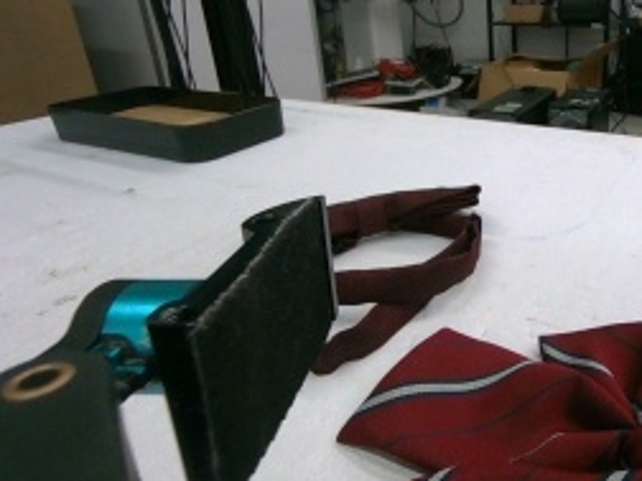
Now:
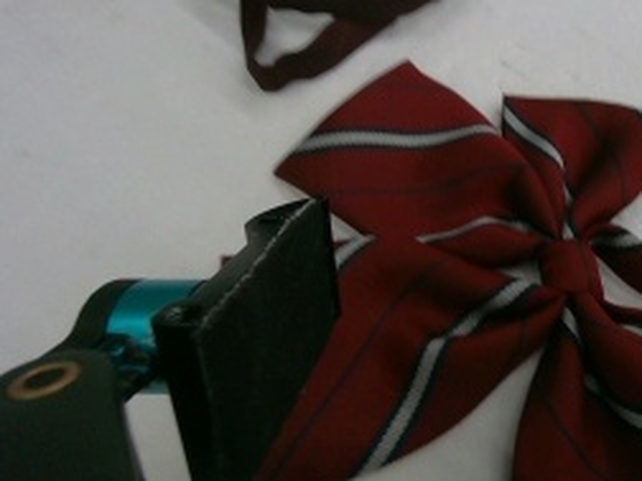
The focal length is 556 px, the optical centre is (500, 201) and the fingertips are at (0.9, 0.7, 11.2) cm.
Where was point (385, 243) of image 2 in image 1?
[466, 473]
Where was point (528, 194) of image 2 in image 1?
[593, 399]
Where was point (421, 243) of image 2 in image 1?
[502, 465]
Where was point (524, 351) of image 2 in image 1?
out of view
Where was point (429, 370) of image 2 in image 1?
out of view
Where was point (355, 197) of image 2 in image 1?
[424, 439]
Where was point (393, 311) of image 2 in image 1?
out of view
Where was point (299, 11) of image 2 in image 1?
[346, 305]
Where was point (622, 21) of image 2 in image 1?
[615, 274]
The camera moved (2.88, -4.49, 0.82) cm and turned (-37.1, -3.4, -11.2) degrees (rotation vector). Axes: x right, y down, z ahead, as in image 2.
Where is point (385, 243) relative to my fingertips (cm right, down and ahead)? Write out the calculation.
Same point in image 1: (466, 473)
Lens distortion: small
With the camera's turn undone = (466, 473) rotated by (37.1, 3.4, 11.2) degrees = (488, 87)
Shift in y = 87 - 243 = -156 px
Pixels from centre = 87 - 201 = -114 px
Depth = (focal length * move down - pixels from centre * move ahead) / shift = (556 * (-4.49) - (-114) * 0.82) / (-156) = (-2496.44 - (-93.48)) / (-156) = -2402.96 / (-156) = 15.4 cm
Right of the camera = (x - centre x) * depth / focal length = (385 - 500) * 15.4 / 556 = -3.2 cm
Down from the camera = (y - centre y) * depth / focal length = (243 - 201) * 15.4 / 556 = 1.2 cm
From the fingertips = (right, down, depth) - fingertips = (-3.2, 1.2, 15.4) - (0.9, 0.7, 11.2) = (-4.1, 0.5, 4.2) cm
Between the fingers? no
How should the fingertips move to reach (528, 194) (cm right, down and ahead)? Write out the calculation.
Same point in image 1: (593, 399)
Lens distortion: small
With the camera's turn undone = (593, 399) rotated by (37.1, 3.4, 11.2) degrees = (622, 46)
Shift in y = 46 - 194 = -148 px
Pixels from centre = 46 - 201 = -155 px
Depth = (focal length * move down - pixels from centre * move ahead) / shift = (556 * (-4.49) - (-155) * 0.82) / (-148) = (-2496.44 - (-127.1)) / (-148) = -2369.34 / (-148) = 16.0 cm
Right of the camera = (x - centre x) * depth / focal length = (528 - 500) * 16.0 / 556 = 0.8 cm
Down from the camera = (y - centre y) * depth / focal length = (194 - 201) * 16.0 / 556 = -0.2 cm
From the fingertips = (right, down, depth) - fingertips = (0.8, -0.2, 16.0) - (0.9, 0.7, 11.2) = (-0.1, -0.9, 4.8) cm
Between the fingers? no
